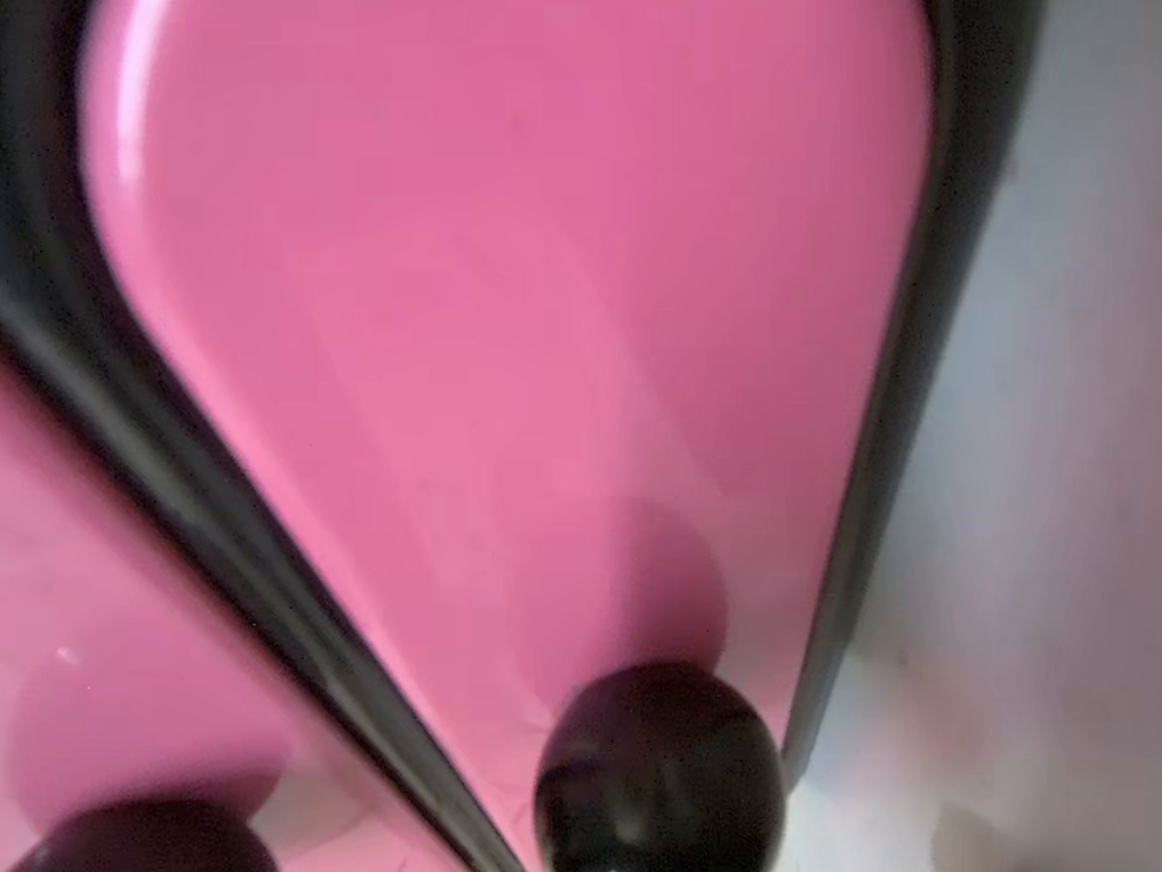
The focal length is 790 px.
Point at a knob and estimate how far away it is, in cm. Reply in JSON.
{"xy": [659, 800], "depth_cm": 8.2}
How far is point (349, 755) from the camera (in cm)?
9.6
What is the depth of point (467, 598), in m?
0.077
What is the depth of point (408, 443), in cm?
6.1
